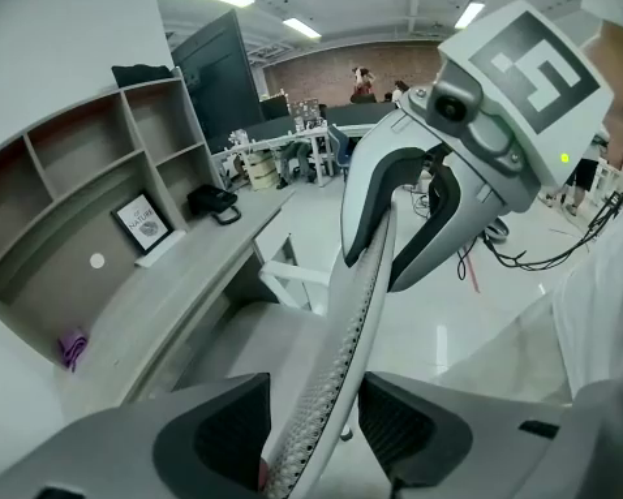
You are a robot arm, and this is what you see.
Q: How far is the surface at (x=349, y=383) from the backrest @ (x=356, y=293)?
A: 4.8 cm
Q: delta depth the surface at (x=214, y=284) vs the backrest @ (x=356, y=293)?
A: 36.5 cm
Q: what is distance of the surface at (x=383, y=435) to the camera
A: 5.9 cm
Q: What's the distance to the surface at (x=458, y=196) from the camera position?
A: 10.4 cm
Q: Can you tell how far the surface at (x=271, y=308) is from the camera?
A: 71.9 cm
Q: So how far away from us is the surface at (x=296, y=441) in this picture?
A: 5.5 cm
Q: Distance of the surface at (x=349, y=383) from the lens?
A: 7.8 cm
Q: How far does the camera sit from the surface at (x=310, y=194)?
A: 268.7 cm
